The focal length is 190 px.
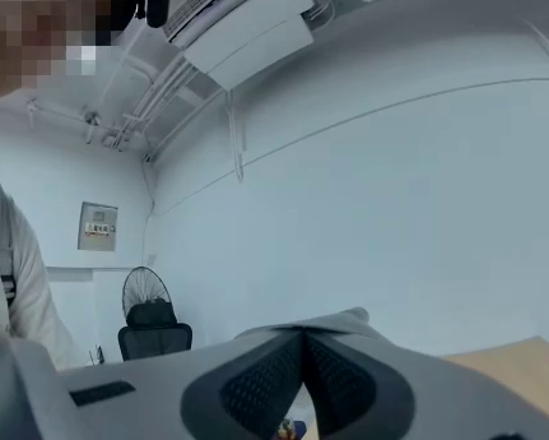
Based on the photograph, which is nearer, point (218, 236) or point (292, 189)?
point (292, 189)

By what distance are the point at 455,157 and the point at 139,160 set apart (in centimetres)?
348.6

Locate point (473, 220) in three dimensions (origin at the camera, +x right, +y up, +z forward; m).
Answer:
(0.912, 0.018, 0.611)

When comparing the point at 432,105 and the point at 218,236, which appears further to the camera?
the point at 218,236

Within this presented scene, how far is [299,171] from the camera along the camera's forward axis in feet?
4.023

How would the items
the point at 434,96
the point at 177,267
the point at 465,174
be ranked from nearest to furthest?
the point at 465,174
the point at 434,96
the point at 177,267

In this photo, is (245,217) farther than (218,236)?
No

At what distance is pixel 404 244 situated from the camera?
0.797 metres

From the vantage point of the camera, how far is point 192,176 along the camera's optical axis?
200.4cm

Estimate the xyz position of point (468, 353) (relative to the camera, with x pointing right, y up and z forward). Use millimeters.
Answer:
(867, -618, 487)

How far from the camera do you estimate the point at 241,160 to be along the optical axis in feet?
5.214

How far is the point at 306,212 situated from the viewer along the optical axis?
1.151m

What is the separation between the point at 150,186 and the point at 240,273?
2.160 meters

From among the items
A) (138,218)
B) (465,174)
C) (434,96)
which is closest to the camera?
(465,174)

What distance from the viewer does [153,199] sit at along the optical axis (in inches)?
102.36

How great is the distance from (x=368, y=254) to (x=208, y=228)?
52.89 inches

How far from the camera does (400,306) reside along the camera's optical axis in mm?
753

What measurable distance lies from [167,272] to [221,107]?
188.4 cm

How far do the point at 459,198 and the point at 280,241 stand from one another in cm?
103.5

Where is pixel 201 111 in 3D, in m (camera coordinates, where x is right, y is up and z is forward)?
(-0.858, 1.235, 2.069)

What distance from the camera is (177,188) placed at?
7.167 feet

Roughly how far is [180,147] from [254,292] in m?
2.036

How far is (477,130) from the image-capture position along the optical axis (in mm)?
626
